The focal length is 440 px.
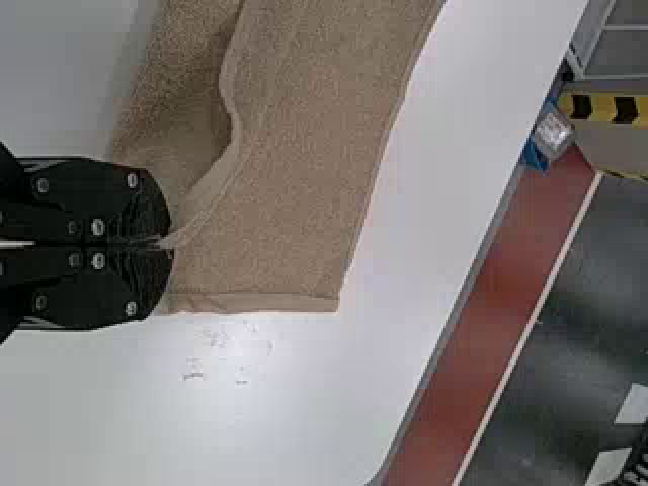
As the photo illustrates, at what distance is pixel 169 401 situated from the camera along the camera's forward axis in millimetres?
338

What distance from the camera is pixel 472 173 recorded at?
49.3 cm

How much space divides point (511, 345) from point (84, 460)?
2.824 meters

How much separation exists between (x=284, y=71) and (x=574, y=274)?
3.236 meters

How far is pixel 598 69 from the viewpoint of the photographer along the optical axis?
6.662 ft

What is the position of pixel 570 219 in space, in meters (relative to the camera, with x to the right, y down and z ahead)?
(1.541, -0.146, 2.745)

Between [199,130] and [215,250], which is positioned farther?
[215,250]

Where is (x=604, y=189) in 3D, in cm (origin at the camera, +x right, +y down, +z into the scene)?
(187.6, -36.0, 292.6)

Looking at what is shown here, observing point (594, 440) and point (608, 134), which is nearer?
point (608, 134)

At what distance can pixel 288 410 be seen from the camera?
42.4 centimetres

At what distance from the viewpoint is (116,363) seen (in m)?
0.302

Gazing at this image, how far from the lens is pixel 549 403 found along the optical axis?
11.520ft

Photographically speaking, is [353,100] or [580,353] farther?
[580,353]

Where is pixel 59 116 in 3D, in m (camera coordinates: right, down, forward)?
(-0.146, -0.070, 0.239)

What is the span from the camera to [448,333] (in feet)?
7.353

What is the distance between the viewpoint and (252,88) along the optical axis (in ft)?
0.983

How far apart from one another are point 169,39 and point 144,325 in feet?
0.617

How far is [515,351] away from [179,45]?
9.702ft

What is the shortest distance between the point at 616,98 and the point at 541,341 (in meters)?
1.697

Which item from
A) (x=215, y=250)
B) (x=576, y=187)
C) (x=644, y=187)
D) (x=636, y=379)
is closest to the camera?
(x=215, y=250)

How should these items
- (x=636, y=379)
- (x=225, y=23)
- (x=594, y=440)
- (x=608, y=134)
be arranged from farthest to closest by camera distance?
(x=636, y=379), (x=594, y=440), (x=608, y=134), (x=225, y=23)

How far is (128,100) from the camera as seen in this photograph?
0.258m

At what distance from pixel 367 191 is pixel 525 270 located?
2462 mm
